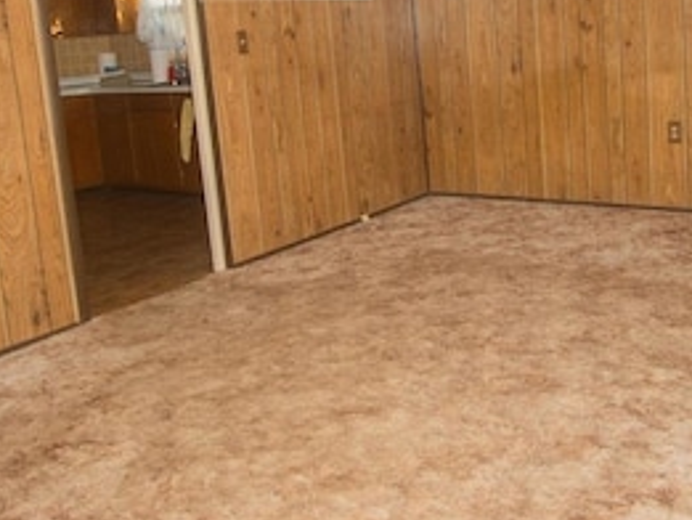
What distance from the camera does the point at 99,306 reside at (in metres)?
4.16

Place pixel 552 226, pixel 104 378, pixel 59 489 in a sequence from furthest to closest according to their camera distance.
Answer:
pixel 552 226 > pixel 104 378 > pixel 59 489

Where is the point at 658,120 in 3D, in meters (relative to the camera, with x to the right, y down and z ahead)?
(1.93, -0.85, 4.72)

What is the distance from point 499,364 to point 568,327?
1.45 feet

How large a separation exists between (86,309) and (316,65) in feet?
6.65

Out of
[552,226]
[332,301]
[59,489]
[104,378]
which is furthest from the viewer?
[552,226]

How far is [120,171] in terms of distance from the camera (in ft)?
23.9

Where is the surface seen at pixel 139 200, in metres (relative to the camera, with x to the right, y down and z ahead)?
(-1.67, -0.52, 6.88)

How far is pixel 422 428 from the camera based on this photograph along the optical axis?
2.56 meters

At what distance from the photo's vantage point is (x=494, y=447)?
2.40 m

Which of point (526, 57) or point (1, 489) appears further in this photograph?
point (526, 57)

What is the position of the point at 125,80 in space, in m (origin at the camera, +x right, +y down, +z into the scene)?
(-1.92, -1.61, 7.30)

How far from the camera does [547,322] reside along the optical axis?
3.29 m

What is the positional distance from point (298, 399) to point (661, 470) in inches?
48.7

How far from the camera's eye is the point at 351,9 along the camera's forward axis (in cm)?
517

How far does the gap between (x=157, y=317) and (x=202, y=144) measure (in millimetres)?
1047

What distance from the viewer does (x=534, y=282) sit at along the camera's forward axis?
150 inches

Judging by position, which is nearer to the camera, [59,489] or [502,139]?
[59,489]

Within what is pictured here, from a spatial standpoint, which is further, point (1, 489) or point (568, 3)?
point (568, 3)

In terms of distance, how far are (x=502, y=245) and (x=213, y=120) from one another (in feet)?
5.70

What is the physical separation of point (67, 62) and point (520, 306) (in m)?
5.68

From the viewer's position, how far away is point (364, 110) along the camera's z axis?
536 centimetres

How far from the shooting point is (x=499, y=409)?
2.61m
